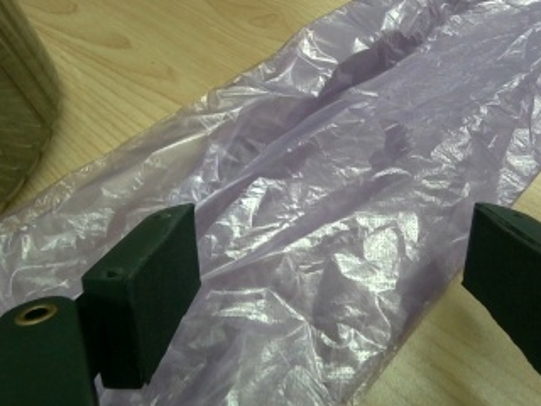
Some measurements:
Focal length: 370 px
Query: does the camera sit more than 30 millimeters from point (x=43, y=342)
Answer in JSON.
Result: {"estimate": true}
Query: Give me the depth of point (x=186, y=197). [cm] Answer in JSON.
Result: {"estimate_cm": 12.4}
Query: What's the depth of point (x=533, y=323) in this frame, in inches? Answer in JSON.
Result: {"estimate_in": 2.7}
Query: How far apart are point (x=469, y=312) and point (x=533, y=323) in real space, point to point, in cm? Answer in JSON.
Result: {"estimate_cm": 3.9}
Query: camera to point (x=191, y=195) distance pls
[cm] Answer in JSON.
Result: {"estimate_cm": 12.5}
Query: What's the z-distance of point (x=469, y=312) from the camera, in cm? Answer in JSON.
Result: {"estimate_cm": 10.4}
